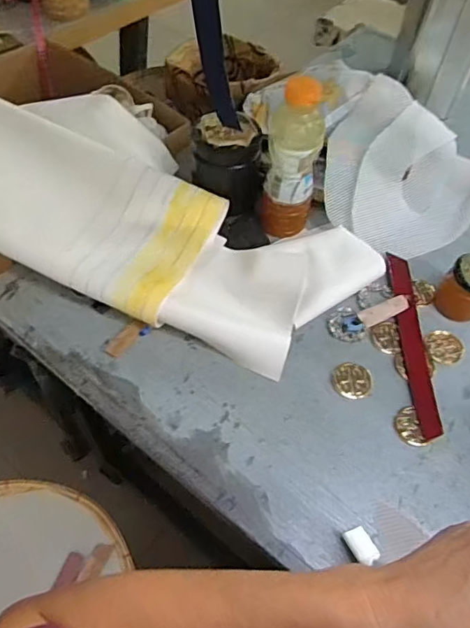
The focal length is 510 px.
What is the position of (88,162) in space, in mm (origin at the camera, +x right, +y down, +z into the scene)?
(-193, -199, 680)

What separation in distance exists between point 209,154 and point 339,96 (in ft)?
0.878

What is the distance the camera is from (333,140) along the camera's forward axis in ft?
2.459

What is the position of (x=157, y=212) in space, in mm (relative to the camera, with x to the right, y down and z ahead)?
(-101, -131, 670)

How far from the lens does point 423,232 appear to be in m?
0.716

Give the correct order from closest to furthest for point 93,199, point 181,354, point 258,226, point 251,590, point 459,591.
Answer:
1. point 459,591
2. point 251,590
3. point 181,354
4. point 93,199
5. point 258,226

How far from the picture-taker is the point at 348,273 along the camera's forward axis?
64.2 centimetres

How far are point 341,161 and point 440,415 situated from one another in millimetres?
373

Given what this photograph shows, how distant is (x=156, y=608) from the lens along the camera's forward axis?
30.2 centimetres

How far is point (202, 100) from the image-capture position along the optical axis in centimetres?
102.0

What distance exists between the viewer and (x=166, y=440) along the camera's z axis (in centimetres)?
53.8

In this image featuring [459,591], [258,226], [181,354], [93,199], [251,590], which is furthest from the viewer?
[258,226]

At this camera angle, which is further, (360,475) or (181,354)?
(181,354)

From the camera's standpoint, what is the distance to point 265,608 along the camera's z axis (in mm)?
291

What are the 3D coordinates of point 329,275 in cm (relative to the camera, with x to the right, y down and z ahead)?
(11.9, -4.9, 64.0)

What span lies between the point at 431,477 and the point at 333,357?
0.553 feet

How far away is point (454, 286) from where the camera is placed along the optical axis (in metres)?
0.603

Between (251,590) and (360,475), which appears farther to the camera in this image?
(360,475)

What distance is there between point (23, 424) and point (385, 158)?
105.7 cm

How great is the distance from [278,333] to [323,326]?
0.068m

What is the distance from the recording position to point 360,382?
580 millimetres

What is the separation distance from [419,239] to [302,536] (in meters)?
0.436

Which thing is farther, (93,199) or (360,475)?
(93,199)
